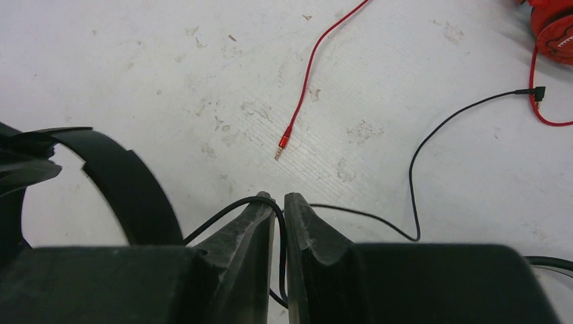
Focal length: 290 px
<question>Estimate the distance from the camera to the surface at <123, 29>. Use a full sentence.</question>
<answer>The surface at <123, 29> sits 38.0 cm from the camera.</answer>
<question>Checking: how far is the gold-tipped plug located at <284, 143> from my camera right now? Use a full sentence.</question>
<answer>The range from the camera to the gold-tipped plug located at <284, 143> is 31.6 cm.</answer>
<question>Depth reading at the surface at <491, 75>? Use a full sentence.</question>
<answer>Along the camera's viewing axis, the surface at <491, 75> is 29.8 cm out.</answer>
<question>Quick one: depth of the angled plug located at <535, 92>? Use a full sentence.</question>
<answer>The image puts the angled plug located at <535, 92> at a depth of 28.6 cm.</answer>
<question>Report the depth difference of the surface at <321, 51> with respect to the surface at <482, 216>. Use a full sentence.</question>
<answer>From the camera, the surface at <321, 51> is more distant than the surface at <482, 216> by 5.4 cm.</answer>
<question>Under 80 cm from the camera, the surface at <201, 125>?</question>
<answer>Yep.</answer>
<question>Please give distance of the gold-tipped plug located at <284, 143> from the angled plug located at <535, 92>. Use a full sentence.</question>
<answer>The segment joining the gold-tipped plug located at <284, 143> and the angled plug located at <535, 92> has a length of 25.5 cm.</answer>
